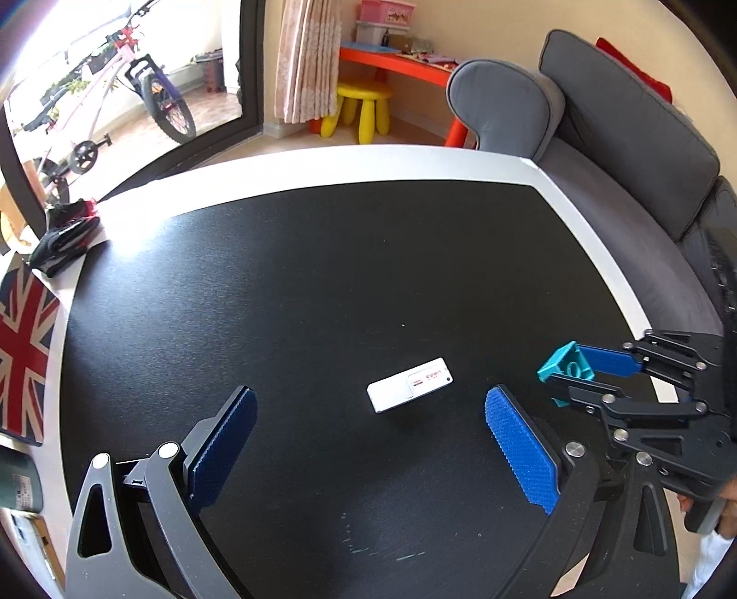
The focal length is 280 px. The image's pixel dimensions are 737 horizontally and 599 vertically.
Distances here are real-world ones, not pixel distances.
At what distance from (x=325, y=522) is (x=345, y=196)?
11.31 inches

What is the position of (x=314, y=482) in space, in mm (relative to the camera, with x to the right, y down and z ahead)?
(-35, 104, 150)

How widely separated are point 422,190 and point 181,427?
0.328 m

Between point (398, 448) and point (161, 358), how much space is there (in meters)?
0.184

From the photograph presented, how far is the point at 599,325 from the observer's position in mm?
249

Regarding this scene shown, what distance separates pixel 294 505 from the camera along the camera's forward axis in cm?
14.0

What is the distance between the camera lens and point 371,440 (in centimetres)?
16.8

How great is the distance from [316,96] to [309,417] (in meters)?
1.225

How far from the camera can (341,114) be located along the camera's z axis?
112.8 cm

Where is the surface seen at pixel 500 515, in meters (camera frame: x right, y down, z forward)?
(0.091, 0.144, 0.148)

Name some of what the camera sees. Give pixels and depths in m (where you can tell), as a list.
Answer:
- white flat stick (410, 384): 0.181 m
- bicycle (84, 156)
- brick (565, 364): 0.153 m
- grey sofa (622, 138)

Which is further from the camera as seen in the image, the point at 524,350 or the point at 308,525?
the point at 524,350

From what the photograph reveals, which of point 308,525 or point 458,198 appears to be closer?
point 308,525

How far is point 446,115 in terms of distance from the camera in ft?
3.827

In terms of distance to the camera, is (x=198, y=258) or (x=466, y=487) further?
(x=198, y=258)

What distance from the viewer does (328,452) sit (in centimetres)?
16.1

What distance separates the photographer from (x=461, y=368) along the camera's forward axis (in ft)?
0.662

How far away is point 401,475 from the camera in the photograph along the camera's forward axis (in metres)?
0.159
